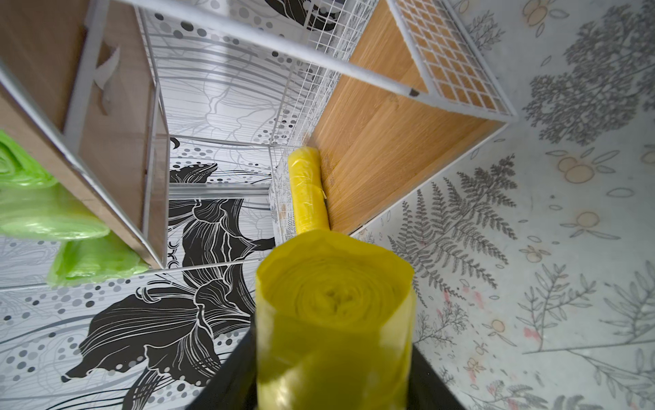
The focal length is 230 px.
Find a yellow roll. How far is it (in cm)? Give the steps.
Location: (310, 212)
Opposite edges: (291, 192), (321, 187)
Size in the image = √((321 − 291)² + (192 − 187)²) = 30 px
Real size ≈ 5.0 cm
Distance = focal length × real size ÷ size in the image = 230 × 5.0 ÷ 30 = 38.3 cm
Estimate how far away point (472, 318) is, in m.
0.185
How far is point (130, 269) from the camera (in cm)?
20.7
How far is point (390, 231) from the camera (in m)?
0.263
